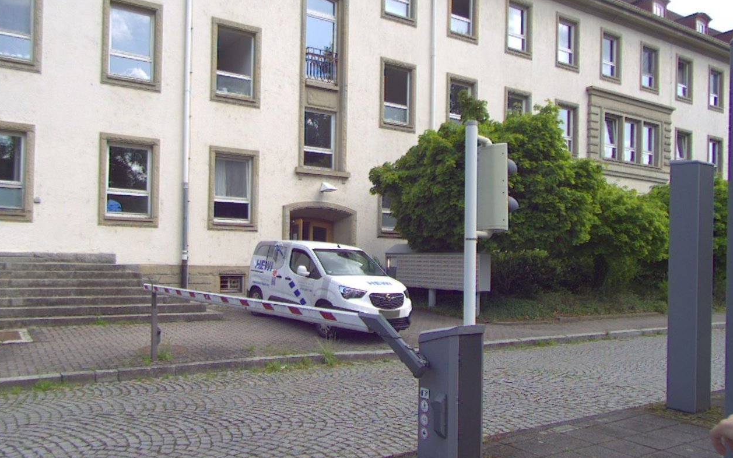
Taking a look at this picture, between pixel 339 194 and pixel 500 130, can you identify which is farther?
pixel 339 194

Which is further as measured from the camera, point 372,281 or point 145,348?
point 372,281

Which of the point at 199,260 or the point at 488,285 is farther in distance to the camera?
the point at 488,285

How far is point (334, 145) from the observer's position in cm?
1840

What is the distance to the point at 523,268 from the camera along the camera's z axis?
21263 mm

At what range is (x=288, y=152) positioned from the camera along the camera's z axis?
17.2m

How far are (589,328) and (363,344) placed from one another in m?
6.31

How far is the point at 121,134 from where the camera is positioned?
46.7 ft

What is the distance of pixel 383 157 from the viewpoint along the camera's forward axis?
1934 centimetres

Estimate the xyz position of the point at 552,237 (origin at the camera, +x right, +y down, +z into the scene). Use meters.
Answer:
(4.60, 0.22, 15.10)

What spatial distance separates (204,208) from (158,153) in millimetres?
1896

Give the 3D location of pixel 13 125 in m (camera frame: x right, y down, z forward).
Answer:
(-8.37, -2.39, 12.83)

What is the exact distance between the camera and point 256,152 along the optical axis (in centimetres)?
1664

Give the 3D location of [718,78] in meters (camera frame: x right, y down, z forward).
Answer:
(1.33, -0.55, 2.41)

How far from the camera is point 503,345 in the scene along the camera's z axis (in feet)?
38.5

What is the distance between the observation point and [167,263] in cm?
1486

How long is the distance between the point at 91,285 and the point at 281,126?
7.82m

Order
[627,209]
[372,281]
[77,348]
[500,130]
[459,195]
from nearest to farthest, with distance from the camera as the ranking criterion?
[459,195] < [77,348] < [372,281] < [500,130] < [627,209]

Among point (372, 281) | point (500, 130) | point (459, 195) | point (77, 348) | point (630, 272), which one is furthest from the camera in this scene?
point (630, 272)

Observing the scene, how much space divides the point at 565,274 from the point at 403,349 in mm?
10466

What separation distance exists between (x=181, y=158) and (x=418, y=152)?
6362 millimetres

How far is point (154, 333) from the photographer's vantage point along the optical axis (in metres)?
9.71

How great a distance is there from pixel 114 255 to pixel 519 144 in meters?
10.4
